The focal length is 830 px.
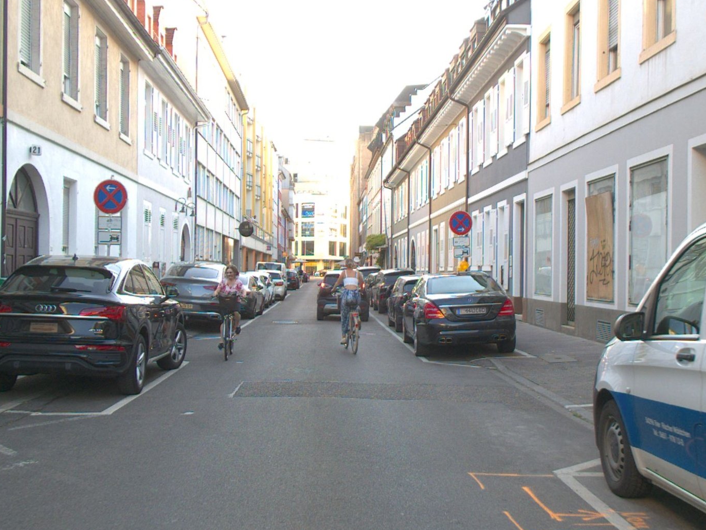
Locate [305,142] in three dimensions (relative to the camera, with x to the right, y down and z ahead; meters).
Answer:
(-2.02, -4.97, 35.31)

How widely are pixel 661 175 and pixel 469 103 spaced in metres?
17.8

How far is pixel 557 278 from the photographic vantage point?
20194mm

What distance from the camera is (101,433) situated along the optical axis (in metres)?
7.90

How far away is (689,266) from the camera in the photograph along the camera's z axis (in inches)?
197

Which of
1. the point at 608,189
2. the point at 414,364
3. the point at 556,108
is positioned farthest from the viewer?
the point at 556,108

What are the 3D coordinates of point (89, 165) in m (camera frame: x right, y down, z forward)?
(-6.58, -2.35, 20.65)

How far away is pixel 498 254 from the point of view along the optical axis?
2703 centimetres

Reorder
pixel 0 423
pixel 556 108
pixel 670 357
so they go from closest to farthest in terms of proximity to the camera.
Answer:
pixel 670 357, pixel 0 423, pixel 556 108

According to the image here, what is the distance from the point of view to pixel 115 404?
31.2 feet

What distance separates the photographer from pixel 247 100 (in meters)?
64.2

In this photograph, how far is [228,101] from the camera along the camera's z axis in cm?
5042

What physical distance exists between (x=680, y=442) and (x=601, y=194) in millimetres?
12448

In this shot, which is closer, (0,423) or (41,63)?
(0,423)

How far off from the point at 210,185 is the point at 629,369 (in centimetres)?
3891

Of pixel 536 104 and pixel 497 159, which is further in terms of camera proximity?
pixel 497 159

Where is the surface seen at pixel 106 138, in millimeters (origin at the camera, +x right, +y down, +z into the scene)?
(-6638, -3251, 22330)

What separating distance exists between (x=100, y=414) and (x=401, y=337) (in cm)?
1228

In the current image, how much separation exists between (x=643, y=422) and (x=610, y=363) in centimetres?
73

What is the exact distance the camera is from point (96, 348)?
948cm

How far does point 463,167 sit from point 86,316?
26.7 m

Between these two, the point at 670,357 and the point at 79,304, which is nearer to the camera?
the point at 670,357

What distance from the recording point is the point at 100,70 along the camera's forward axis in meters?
22.4
